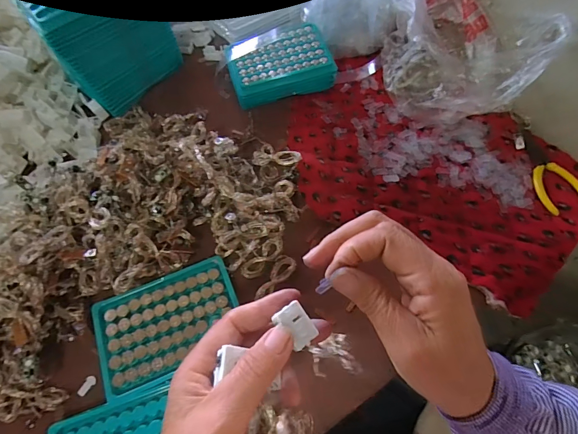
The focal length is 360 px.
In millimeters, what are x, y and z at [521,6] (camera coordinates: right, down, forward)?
(249, -225, 386)

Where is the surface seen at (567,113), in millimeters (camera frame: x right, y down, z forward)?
(317, -118, 410)

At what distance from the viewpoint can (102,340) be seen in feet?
1.108

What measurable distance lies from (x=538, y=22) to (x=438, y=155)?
16.3cm

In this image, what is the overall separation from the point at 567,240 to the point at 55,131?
60.4 centimetres

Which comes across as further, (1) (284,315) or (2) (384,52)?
(2) (384,52)

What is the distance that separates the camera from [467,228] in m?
0.388

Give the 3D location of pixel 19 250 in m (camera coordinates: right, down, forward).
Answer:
(-0.261, 0.032, 0.349)

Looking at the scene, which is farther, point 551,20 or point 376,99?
point 376,99

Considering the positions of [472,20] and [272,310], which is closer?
[272,310]

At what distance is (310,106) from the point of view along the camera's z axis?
477 millimetres

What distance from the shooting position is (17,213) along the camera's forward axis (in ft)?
1.316

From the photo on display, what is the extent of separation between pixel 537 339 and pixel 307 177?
2.963ft

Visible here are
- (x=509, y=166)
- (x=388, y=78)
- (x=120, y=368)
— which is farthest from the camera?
(x=388, y=78)

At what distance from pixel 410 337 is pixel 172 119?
0.345 m

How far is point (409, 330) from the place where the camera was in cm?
20.9

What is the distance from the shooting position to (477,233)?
0.380 m

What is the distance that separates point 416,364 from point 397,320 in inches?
1.01

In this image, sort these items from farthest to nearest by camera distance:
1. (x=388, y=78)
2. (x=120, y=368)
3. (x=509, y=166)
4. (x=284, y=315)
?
1. (x=388, y=78)
2. (x=509, y=166)
3. (x=120, y=368)
4. (x=284, y=315)

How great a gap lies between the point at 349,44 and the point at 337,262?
0.397 meters

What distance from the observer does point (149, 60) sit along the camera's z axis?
19.47 inches

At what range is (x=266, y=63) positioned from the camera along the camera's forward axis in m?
0.475

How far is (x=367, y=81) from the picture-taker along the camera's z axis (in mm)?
497
